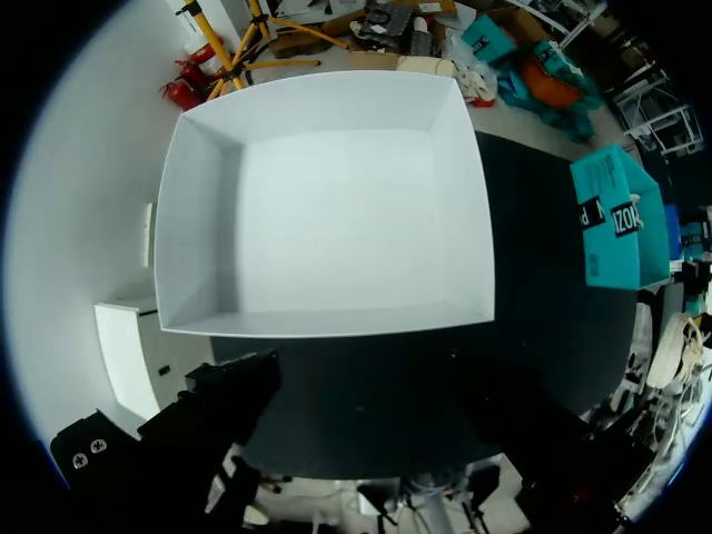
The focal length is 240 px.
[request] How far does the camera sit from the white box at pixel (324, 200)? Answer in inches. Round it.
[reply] 13 inches
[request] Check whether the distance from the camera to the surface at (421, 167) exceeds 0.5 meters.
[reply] No
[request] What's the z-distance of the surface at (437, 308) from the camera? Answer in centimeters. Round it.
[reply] 30 centimeters
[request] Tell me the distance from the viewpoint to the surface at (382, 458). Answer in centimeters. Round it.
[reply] 35 centimeters
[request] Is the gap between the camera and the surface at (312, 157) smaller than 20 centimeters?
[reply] No
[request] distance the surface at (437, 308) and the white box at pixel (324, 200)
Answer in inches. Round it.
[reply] 9 inches
